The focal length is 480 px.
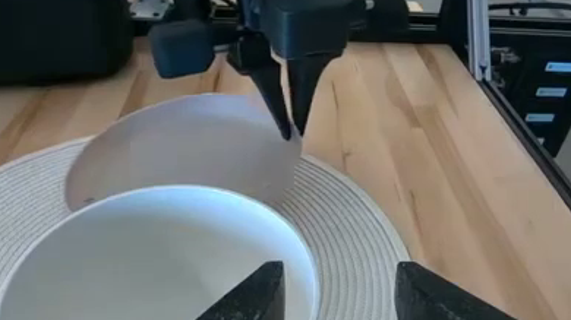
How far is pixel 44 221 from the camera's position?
0.36 m

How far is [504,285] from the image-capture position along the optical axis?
12.73 inches

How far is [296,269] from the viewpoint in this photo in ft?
0.79

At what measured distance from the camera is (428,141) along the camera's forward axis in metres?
0.48

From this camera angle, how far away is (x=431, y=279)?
0.09 m

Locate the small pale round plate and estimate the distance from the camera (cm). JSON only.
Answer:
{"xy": [185, 154], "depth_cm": 43.4}

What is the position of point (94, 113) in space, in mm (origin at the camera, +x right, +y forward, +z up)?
(-195, 494, 47)

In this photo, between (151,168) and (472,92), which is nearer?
(151,168)

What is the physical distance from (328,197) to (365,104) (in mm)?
174

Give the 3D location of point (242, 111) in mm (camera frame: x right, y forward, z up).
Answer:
(-40, 448, 44)

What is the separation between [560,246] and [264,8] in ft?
0.93

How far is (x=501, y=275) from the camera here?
331mm

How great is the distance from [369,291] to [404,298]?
0.23 metres

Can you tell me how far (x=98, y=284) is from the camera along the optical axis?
26.7 centimetres

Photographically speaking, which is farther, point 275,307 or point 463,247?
point 463,247

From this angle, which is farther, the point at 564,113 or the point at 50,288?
the point at 564,113

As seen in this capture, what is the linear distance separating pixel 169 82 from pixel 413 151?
0.933ft

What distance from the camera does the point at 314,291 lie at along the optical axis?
0.720 ft
